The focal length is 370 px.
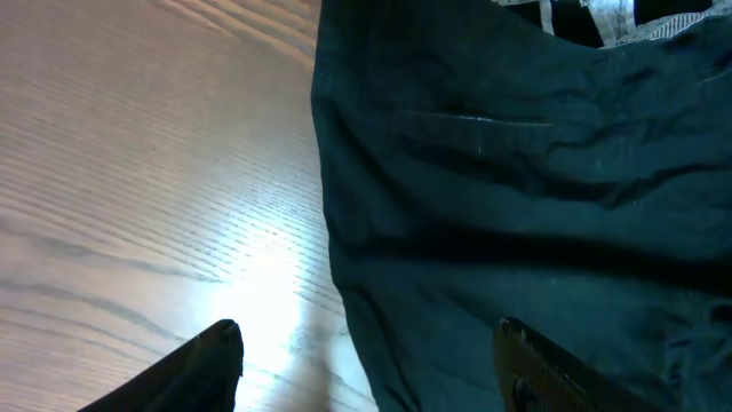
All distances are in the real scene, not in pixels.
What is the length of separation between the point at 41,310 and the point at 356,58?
322 mm

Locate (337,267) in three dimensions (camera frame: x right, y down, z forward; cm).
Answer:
(-2.6, 4.9, 30.4)

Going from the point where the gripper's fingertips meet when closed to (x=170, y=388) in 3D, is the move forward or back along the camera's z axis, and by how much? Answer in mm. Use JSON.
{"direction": "back", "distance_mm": 31}

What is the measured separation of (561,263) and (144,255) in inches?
13.43

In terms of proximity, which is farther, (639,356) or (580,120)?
(639,356)

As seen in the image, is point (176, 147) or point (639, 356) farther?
point (639, 356)

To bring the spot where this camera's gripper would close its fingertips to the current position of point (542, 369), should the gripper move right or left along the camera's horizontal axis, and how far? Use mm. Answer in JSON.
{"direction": "right", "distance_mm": 36}

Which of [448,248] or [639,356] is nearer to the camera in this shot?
[448,248]

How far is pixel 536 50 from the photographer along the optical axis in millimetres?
277

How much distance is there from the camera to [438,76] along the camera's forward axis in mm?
282

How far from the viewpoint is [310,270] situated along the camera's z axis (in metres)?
0.31

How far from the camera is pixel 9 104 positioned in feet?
0.85

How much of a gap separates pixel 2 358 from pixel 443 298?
367mm

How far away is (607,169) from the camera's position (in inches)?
11.85

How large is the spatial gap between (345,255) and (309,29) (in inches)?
6.78

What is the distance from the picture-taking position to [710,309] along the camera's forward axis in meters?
0.33

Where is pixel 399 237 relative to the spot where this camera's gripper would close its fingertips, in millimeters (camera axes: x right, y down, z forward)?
(25, -9, 204)

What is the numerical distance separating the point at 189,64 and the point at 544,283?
32.8cm

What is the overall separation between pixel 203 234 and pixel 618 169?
340 millimetres

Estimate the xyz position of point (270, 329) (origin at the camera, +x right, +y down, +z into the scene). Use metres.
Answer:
(-0.085, 0.105, 0.318)

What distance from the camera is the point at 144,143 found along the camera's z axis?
274 millimetres

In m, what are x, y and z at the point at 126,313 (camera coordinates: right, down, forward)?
(-0.201, 0.088, 0.304)

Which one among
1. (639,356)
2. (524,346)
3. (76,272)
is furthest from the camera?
(639,356)

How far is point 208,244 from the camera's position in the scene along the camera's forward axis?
0.30 m

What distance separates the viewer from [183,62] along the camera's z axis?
0.26 m

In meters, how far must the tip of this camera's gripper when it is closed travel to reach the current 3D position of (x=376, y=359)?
0.24

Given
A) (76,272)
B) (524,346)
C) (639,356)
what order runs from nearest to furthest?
(524,346)
(76,272)
(639,356)
